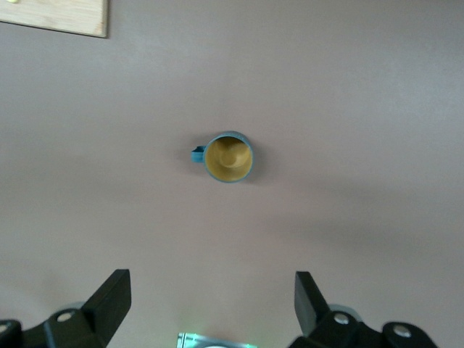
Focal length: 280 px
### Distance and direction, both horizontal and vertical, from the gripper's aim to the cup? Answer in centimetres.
Jog 0.0 cm to the right and 4.8 cm up.

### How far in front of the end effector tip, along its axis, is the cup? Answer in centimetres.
Around 39.9 cm to go.

